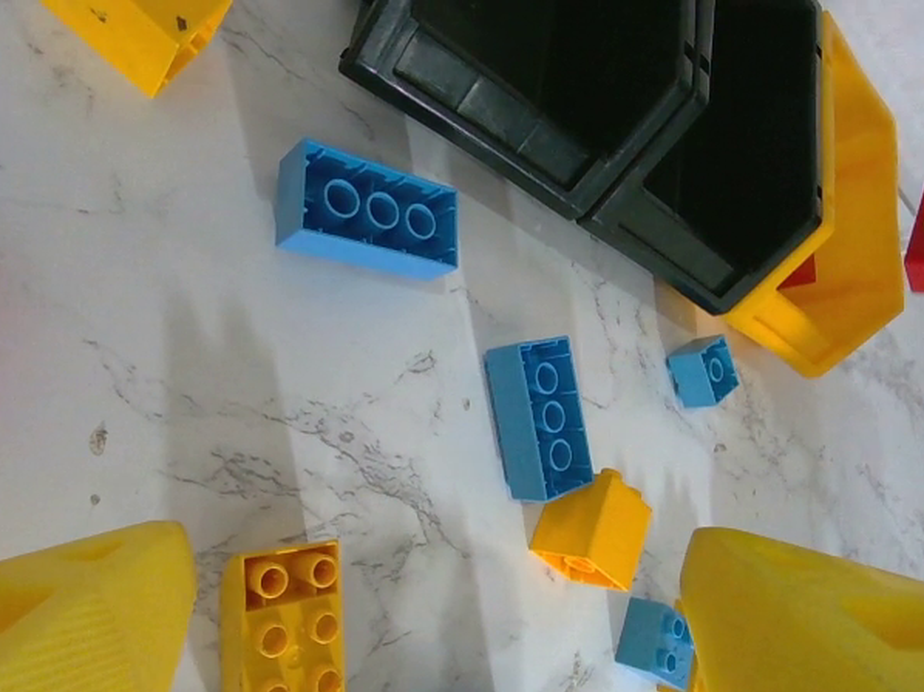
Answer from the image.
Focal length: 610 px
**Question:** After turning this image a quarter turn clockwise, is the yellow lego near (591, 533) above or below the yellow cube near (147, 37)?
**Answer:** below

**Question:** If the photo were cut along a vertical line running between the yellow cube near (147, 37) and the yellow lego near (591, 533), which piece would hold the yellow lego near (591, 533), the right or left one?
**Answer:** right

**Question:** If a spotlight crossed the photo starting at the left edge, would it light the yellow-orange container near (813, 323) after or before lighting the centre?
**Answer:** after

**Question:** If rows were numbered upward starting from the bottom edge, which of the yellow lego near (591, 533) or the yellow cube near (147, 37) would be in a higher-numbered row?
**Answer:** the yellow cube

